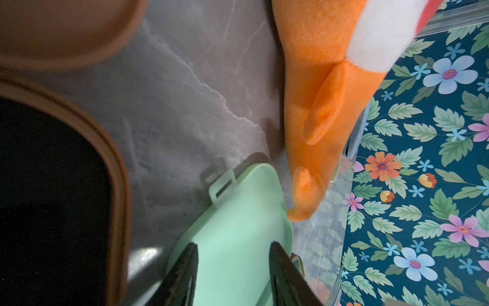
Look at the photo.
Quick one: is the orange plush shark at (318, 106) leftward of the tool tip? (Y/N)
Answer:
N
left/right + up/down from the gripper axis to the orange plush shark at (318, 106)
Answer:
right 2.1 in / up 2.5 in
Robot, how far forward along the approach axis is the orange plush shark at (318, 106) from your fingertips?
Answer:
about 1.9 in
